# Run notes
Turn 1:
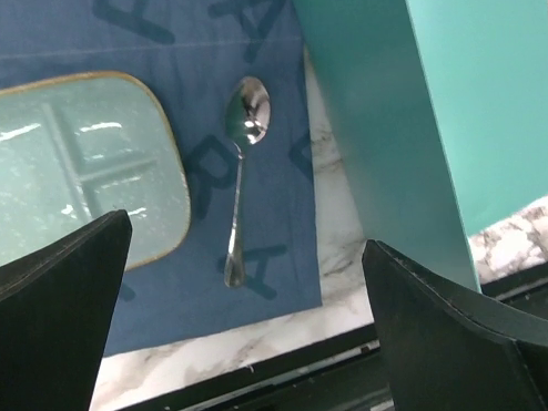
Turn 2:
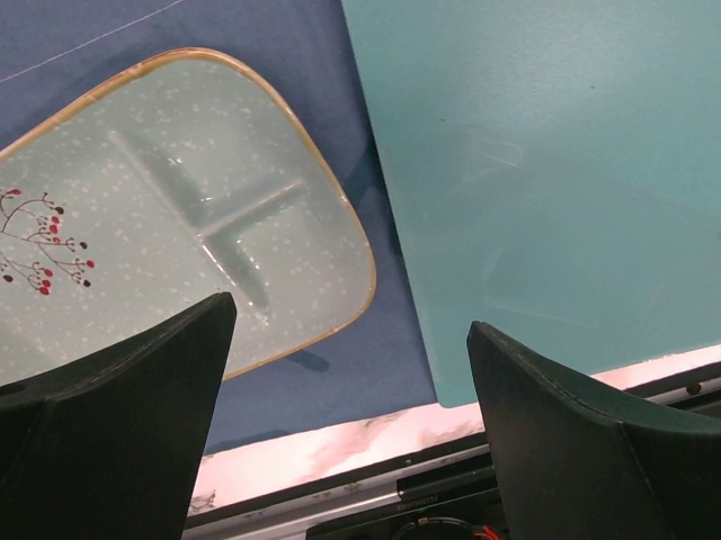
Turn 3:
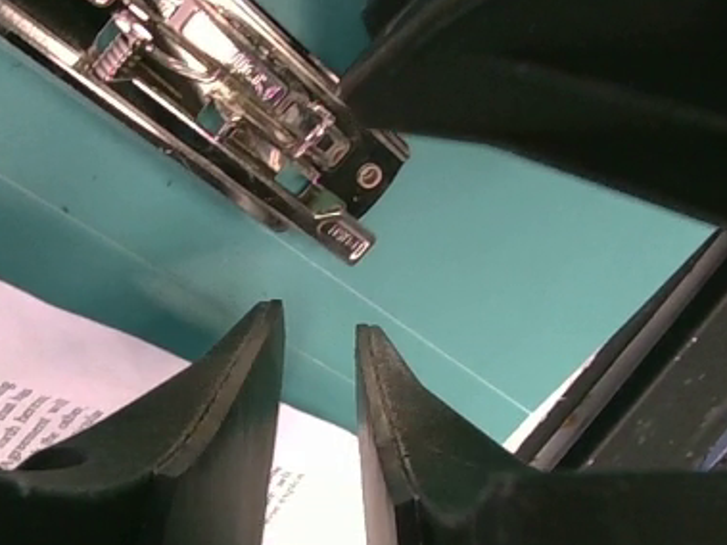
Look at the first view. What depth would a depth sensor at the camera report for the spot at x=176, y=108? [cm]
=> It's roughly 30.9 centimetres from the lens.
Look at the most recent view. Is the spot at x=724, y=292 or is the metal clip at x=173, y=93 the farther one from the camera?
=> Looks like the spot at x=724, y=292.
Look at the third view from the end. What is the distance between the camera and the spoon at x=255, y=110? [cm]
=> It's roughly 32.2 centimetres from the lens.
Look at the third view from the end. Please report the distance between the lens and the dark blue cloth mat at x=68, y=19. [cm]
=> About 27.1 centimetres from the camera.
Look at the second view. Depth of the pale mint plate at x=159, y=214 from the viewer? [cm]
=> It's 20.0 centimetres away.
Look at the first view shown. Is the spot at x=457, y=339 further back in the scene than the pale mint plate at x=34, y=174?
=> no
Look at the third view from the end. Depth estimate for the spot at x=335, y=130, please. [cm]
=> 35.6 centimetres or so.
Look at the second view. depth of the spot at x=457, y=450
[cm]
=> I'd estimate 30.7 centimetres.
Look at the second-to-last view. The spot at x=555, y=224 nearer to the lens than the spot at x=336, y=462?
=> yes
